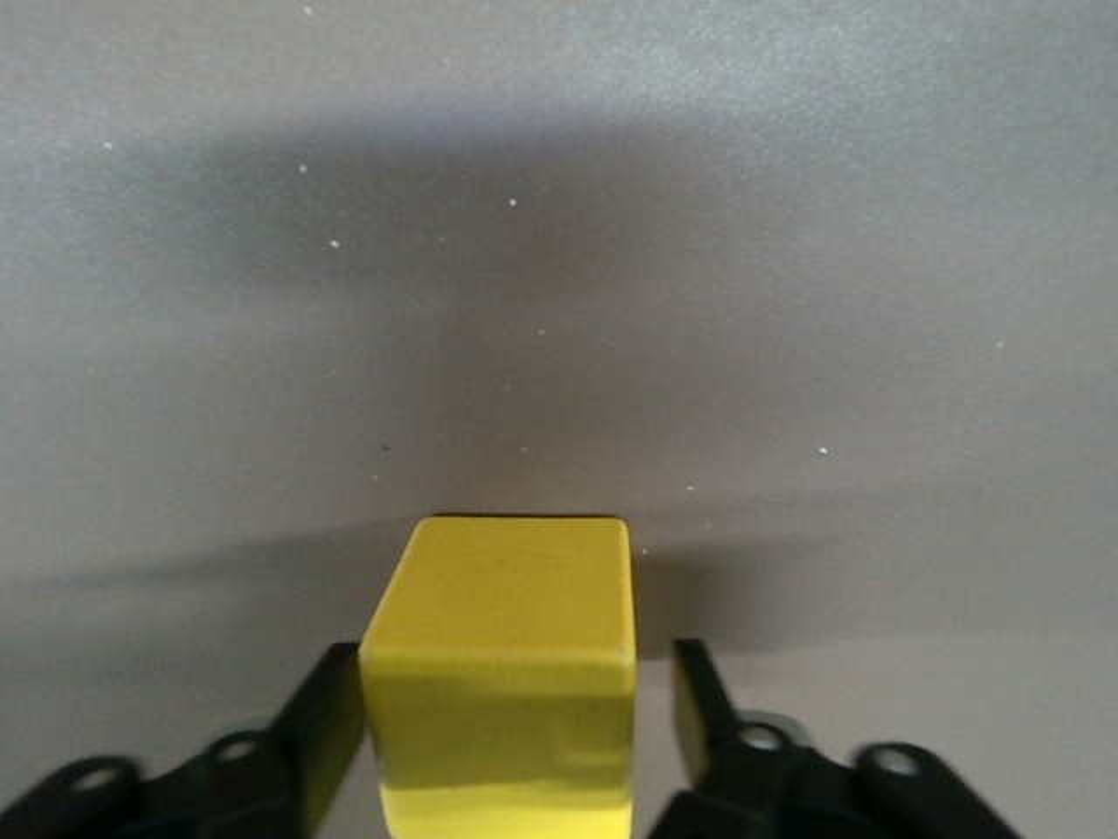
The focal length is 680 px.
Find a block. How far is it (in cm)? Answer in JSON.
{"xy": [498, 647], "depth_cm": 12.5}
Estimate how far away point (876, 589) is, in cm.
17.1
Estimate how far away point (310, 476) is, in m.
0.167
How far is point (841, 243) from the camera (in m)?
0.141
